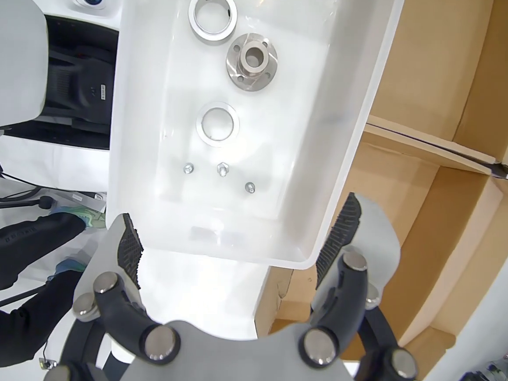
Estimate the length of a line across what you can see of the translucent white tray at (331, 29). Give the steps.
Physical size ≈ 19.3 cm
Edges: (115, 89), (363, 124)
Apparent size = √((363 − 115)² + (124 − 89)²) = 250 px
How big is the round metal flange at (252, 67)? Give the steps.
Physical size ≈ 6.0 cm
Edges: (252, 33), (252, 90)
Apparent size = 90 − 33 = 57 px
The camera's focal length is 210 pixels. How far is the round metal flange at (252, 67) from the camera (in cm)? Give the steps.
Depth = focal length × physical size / apparent size = 210 × 6.0 / 57 = 22.1 cm
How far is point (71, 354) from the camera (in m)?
0.07
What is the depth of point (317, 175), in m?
0.22
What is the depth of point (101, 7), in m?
0.46
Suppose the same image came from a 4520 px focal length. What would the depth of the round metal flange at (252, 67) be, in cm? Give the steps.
Depth = focal length × physical size / apparent size = 4520 × 6.0 / 57 = 475.8 cm
